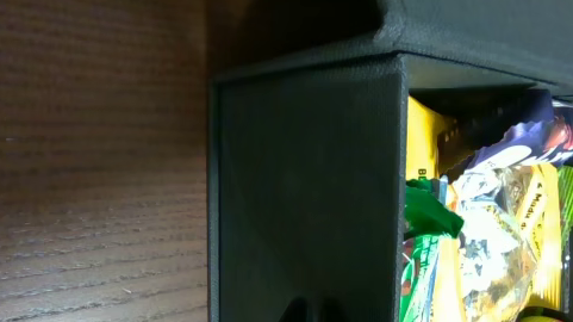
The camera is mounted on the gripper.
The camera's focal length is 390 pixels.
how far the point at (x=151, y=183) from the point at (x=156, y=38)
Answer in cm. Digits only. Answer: 4.6
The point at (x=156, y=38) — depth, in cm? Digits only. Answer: 12.6
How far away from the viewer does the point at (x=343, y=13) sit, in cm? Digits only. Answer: 16.6
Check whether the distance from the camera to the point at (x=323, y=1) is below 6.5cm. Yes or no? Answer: no
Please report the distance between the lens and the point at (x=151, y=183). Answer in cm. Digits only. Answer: 12.9
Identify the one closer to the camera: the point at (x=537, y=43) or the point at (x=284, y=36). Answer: point at (x=537, y=43)
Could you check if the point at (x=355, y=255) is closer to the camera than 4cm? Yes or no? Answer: no
